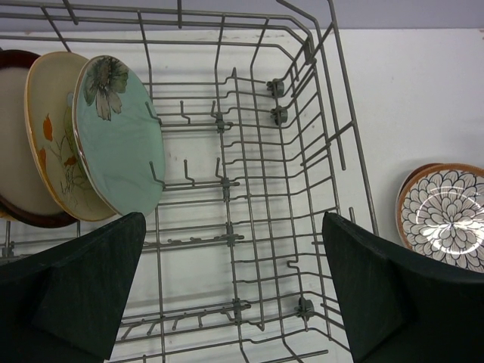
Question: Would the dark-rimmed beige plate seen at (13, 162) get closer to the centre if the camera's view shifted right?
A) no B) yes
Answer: A

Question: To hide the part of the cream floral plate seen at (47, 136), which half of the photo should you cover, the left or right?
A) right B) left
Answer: B

